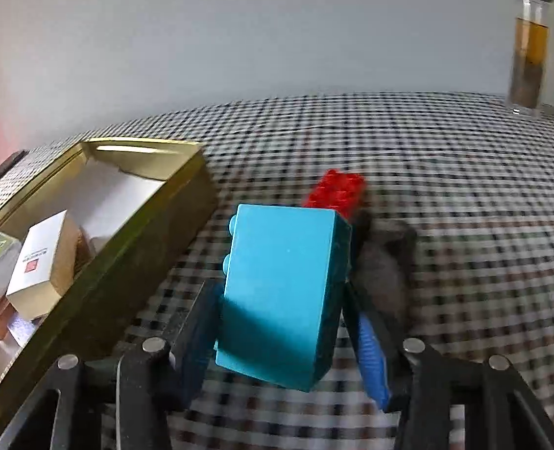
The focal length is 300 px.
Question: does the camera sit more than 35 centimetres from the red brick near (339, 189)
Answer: Nope

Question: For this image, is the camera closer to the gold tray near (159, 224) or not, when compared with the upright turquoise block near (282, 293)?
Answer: Nope

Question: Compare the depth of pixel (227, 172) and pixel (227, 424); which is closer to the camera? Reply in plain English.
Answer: Depth-wise, of pixel (227, 172) and pixel (227, 424), the nearer is pixel (227, 424).

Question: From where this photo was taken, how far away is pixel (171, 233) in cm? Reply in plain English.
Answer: The depth of pixel (171, 233) is 19.2 centimetres.

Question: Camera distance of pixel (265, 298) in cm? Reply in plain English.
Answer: Measured from the camera, pixel (265, 298) is 10.0 centimetres away.

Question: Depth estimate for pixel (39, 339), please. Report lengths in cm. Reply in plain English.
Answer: Relative to the camera, pixel (39, 339) sits at a depth of 10.6 centimetres.

